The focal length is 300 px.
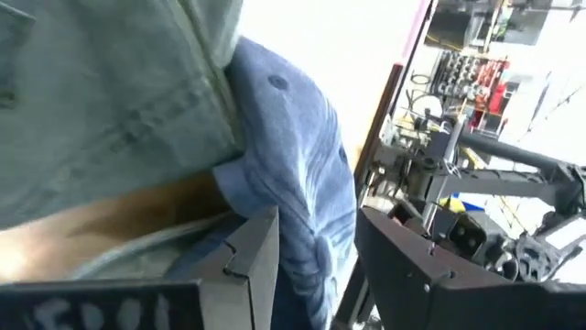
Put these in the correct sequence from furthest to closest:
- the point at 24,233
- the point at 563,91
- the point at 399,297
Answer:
the point at 563,91 → the point at 24,233 → the point at 399,297

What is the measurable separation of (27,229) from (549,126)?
189.34 inches

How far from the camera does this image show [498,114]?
3.859 metres

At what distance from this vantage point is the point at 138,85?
12.8 centimetres

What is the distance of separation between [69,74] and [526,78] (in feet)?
15.938

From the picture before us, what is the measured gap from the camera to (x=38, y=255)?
157mm

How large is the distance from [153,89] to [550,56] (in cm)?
494.0

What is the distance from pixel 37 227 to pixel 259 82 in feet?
0.444

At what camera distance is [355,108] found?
1.638 ft

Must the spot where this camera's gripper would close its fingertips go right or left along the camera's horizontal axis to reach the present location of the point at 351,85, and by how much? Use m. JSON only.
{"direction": "right", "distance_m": 0.075}

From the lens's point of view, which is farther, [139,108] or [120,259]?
[120,259]

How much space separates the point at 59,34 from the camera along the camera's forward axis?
0.371ft

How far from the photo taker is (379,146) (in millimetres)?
589

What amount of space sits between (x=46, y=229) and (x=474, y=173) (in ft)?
1.939

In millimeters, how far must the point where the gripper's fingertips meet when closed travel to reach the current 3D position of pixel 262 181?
42

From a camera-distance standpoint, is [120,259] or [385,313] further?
[120,259]

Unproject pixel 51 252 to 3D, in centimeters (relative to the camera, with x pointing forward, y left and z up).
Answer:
(16.2, 13.5, -4.7)

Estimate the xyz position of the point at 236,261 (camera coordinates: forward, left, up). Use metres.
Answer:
(0.065, 0.013, -0.021)

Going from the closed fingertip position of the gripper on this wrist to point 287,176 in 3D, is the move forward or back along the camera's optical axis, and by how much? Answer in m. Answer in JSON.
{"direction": "forward", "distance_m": 0.029}

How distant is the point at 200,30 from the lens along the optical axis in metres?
0.125

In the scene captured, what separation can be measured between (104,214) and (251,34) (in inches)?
6.62

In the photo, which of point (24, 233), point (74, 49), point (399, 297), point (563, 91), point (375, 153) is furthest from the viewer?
point (563, 91)

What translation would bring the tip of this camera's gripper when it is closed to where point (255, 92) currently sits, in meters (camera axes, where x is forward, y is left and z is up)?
(0.030, 0.029, 0.055)

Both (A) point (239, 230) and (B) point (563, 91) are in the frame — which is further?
(B) point (563, 91)

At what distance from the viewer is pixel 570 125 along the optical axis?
138.16 inches

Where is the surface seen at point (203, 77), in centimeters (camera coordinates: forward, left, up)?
(12.8, 4.0, 3.9)

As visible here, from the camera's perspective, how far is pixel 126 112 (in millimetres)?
132
